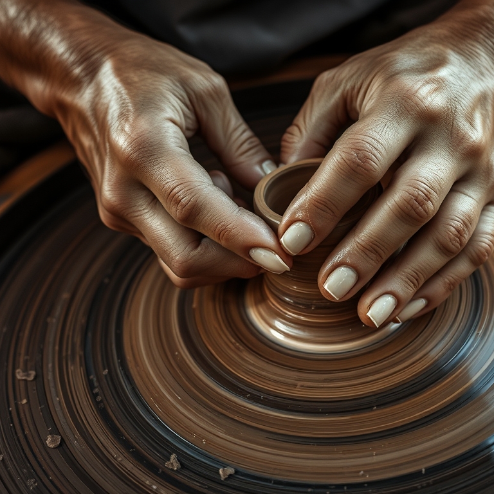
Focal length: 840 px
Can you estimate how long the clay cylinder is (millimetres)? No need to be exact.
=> 95 mm end to end.
